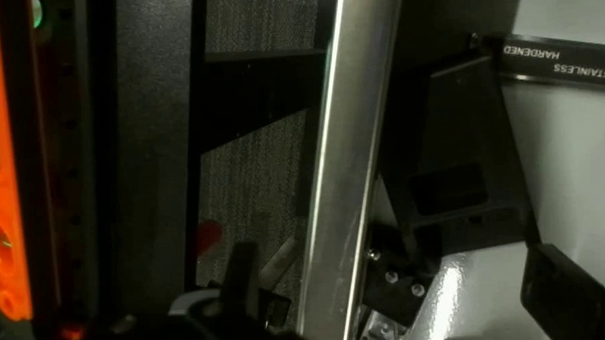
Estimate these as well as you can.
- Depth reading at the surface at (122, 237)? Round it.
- The surface at (122, 237) sits 27 centimeters from the camera.
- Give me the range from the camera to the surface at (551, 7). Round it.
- The distance from the camera to the surface at (551, 7) is 19 centimeters.
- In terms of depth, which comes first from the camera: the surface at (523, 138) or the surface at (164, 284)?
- Depth-wise, of the surface at (523, 138) and the surface at (164, 284), the nearer is the surface at (523, 138).
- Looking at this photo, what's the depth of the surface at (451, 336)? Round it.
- The surface at (451, 336) sits 23 centimeters from the camera.
